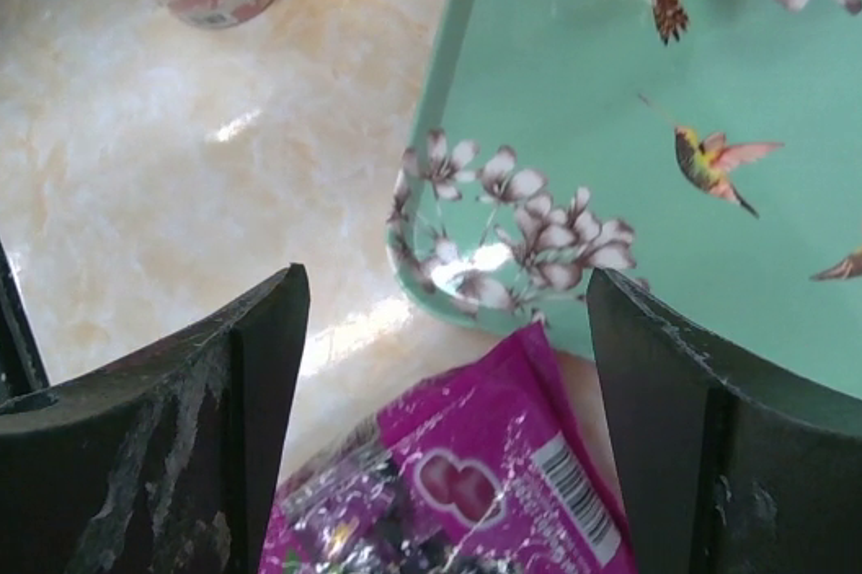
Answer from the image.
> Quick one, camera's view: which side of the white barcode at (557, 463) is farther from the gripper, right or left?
right
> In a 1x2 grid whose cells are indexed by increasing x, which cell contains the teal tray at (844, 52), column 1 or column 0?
column 1
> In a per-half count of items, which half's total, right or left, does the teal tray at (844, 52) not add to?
left
